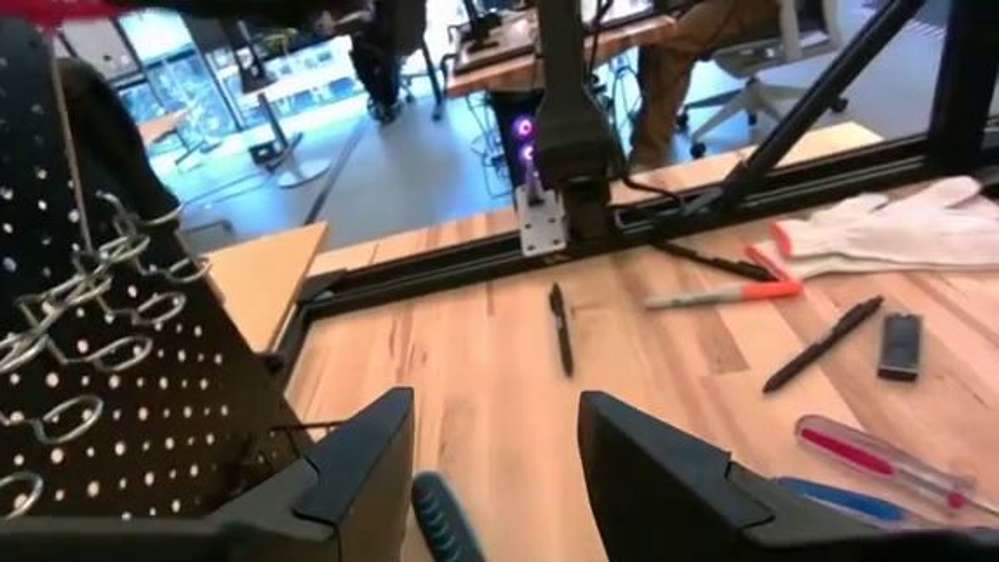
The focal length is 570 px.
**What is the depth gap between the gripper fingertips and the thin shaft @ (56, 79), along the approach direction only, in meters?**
About 0.175 meters.

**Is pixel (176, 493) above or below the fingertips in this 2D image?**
Pixel (176, 493) appears below the fingertips in the 2D image.

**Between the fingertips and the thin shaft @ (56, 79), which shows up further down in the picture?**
In the picture, the fingertips appear further down.

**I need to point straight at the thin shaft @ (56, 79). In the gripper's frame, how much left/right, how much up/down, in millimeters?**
It's 187 millimeters to the left and 71 millimeters up.

